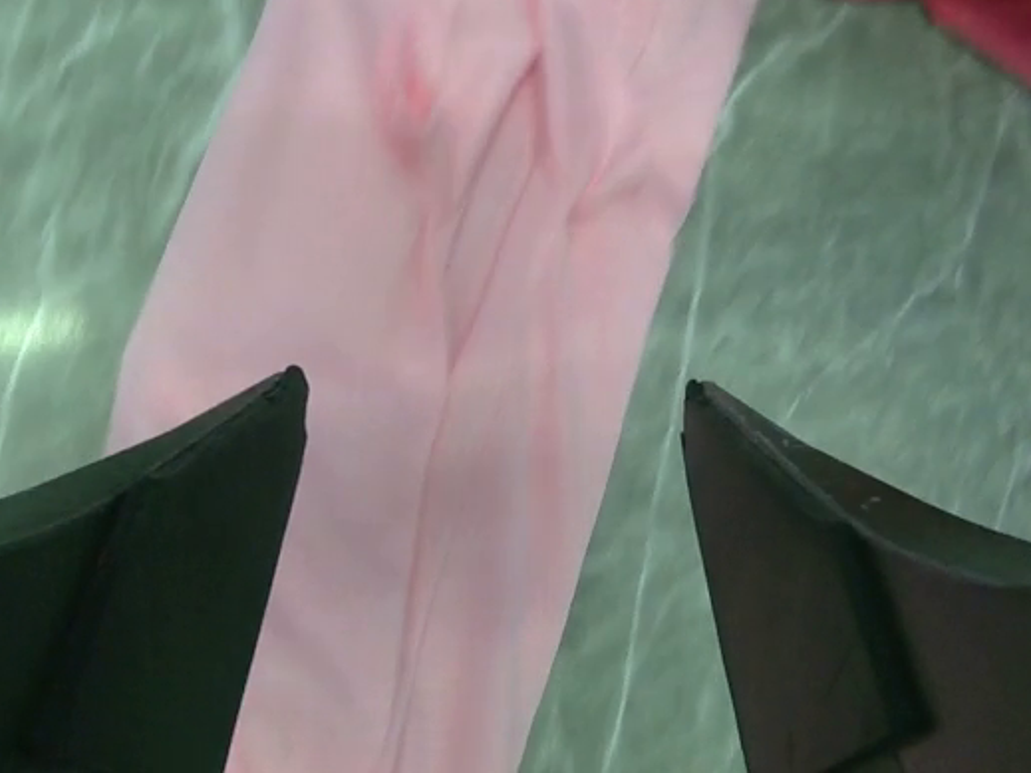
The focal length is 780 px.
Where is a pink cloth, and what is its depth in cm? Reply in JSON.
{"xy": [436, 207], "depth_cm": 36.1}
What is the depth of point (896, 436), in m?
0.483
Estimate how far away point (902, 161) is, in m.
0.512
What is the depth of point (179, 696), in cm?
9.6
